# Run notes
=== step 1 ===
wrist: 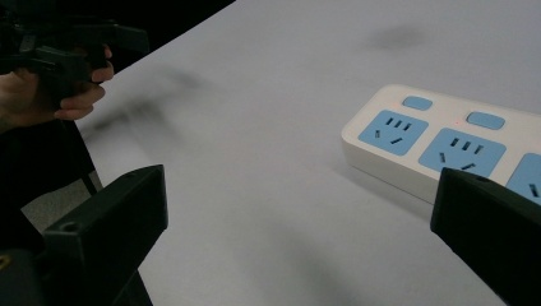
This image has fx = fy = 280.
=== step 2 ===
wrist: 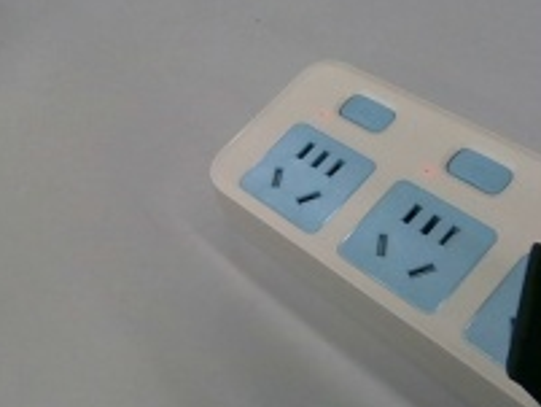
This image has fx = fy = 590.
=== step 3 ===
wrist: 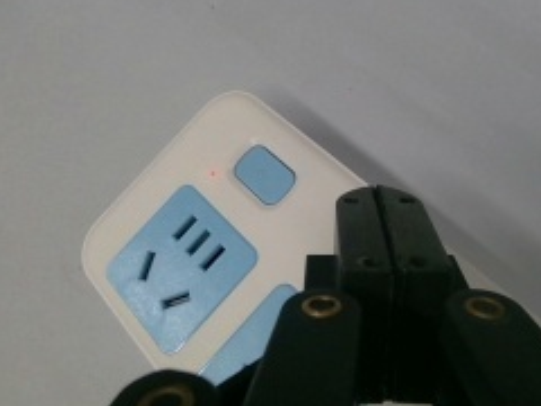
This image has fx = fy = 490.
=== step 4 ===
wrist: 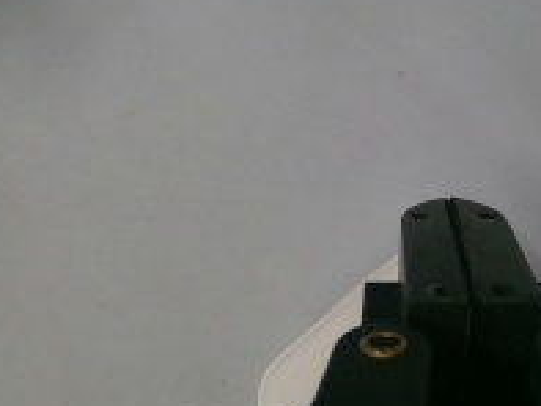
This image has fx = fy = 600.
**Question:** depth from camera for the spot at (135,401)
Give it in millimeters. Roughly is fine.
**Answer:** ~196 millimeters

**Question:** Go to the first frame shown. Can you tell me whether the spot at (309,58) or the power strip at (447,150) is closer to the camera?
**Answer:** The power strip at (447,150)

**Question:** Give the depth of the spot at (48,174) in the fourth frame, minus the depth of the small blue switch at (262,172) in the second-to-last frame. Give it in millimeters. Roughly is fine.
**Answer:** 115 millimeters

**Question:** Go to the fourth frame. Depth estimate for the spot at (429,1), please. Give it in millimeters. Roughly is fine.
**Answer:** ~204 millimeters

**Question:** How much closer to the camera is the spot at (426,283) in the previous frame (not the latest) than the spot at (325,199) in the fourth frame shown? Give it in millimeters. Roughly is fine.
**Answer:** 121 millimeters

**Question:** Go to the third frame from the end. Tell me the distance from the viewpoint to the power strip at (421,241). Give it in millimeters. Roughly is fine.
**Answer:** ~186 millimeters

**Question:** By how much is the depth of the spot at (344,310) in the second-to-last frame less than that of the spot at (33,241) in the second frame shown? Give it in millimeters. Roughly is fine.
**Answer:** 171 millimeters

